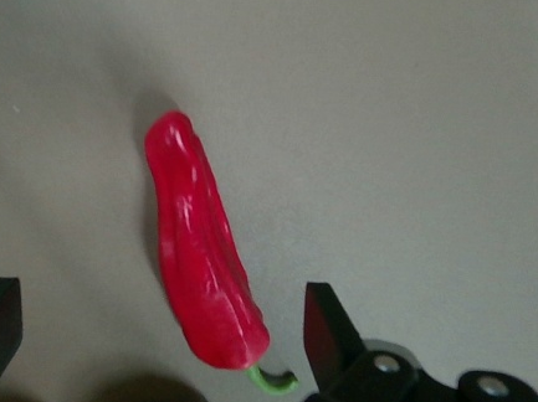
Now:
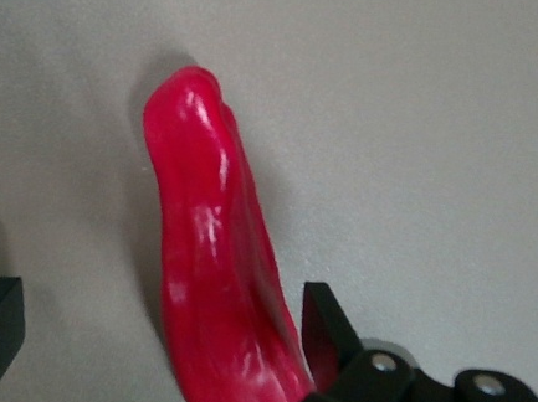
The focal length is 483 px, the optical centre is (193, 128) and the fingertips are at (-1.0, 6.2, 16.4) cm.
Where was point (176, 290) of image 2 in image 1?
[167, 246]
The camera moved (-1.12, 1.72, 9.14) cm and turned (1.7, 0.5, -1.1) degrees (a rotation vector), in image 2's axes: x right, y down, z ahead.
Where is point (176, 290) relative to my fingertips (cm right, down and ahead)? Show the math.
Match in image 1: (167, 246)
Lens distortion: small
Without the rotation = (167, 246) rotated by (-1.7, -0.5, 1.1) degrees = (160, 261)
Disparity in y = 261 − 290 = -29 px
Pixels from centre = 261 − 128 = 133 px
Depth = (focal length × move down − pixels from centre × move ahead) / disparity = (483 × 1.72 − 133 × 9.14) / (-29) = (830.76 − 1215.62) / (-29) = -384.86 / (-29) = 13.3 cm
Right of the camera = (x − centre x) × depth / focal length = (176 − 193) × 13.3 / 483 = -0.5 cm
Down from the camera = (y − centre y) × depth / focal length = (290 − 128) × 13.3 / 483 = 4.5 cm
Offset = (right, down, depth) − fingertips = (-0.5, 4.5, 13.3) − (-1.0, 6.2, 16.4) = (0.5, -1.7, -3.1) cm
Is that point where the fingertips would close? no
